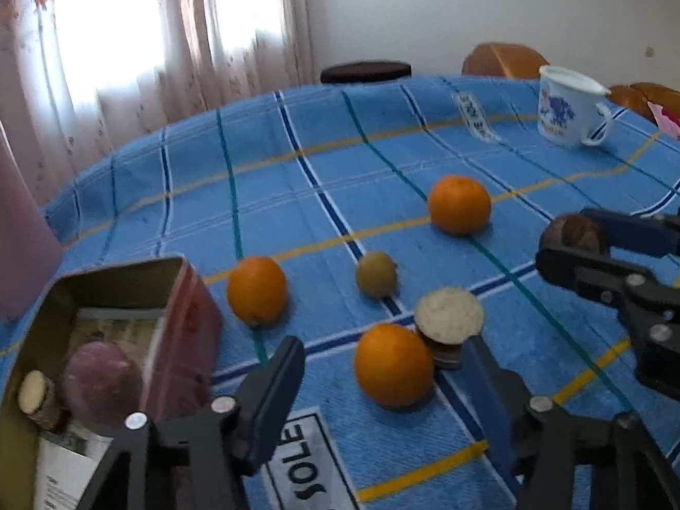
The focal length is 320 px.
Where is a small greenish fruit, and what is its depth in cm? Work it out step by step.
Location: (375, 274)
Edges: (374, 251), (378, 300)
Apparent size = sqrt((378 - 374)^2 + (300 - 251)^2) = 49 px
Actual size: about 2.8 cm
Distance from the camera = focal length * actual size / apparent size = 320 * 2.8 / 49 = 18.3 cm
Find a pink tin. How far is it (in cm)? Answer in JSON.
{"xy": [187, 317], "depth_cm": 13.4}
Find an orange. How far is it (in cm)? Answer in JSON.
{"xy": [392, 364], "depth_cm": 12.3}
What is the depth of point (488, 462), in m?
0.112
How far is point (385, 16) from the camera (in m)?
1.840
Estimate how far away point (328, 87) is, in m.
0.353
